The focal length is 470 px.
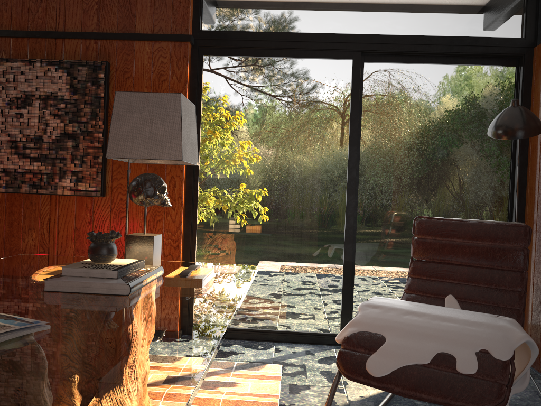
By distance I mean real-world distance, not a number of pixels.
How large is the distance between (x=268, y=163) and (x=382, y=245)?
0.93m

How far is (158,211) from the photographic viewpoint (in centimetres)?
305

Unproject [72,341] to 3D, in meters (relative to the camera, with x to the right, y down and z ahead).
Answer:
(-0.43, 0.30, 1.03)

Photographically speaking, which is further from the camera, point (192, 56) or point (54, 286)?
point (192, 56)

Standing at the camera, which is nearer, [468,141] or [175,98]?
[175,98]

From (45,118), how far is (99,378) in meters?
2.62

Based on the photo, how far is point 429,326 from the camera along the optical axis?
1723mm

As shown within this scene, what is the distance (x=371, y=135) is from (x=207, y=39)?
4.07ft

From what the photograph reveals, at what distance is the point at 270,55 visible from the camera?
3.07m

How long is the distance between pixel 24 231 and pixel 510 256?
2929 mm

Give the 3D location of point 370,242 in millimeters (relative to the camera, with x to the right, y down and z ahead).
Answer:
(660, 264, 3104)

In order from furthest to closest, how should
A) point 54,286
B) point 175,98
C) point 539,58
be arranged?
point 539,58
point 175,98
point 54,286

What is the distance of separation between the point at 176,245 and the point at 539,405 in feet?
7.16

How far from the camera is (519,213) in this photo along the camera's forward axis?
2.99 meters

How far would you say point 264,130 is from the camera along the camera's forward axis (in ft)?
10.1

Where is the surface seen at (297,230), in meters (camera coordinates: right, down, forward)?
(0.18, 0.18, 3.08)

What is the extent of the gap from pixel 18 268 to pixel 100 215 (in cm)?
123

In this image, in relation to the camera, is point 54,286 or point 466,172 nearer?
point 54,286

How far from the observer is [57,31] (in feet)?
9.99

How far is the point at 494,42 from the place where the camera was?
2976 millimetres

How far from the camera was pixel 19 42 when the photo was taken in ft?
10.1

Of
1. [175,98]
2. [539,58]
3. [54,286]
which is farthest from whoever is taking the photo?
[539,58]

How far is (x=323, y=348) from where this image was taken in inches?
118
